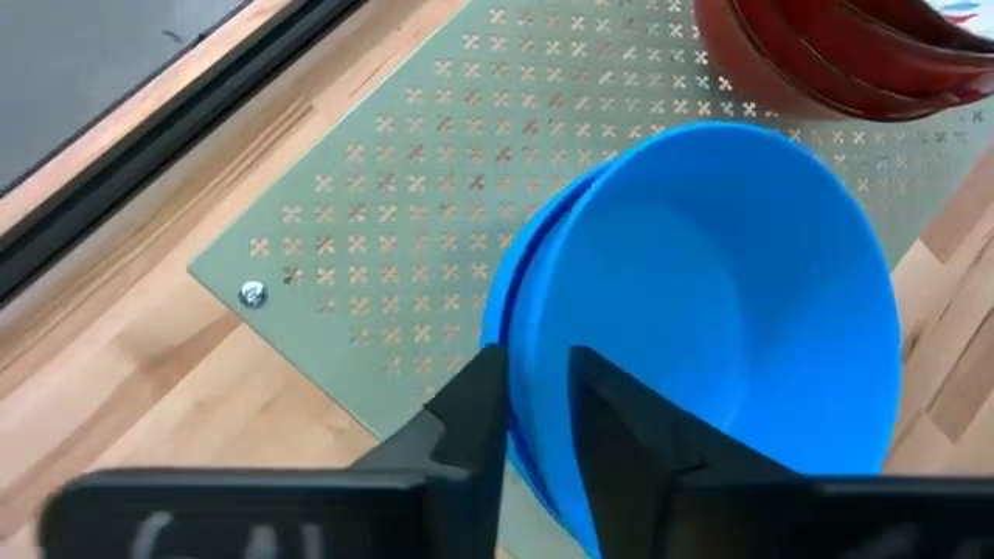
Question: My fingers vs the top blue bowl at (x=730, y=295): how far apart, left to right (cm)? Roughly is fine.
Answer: right by 6 cm

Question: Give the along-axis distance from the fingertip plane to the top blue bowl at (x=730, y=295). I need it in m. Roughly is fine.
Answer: 0.06 m

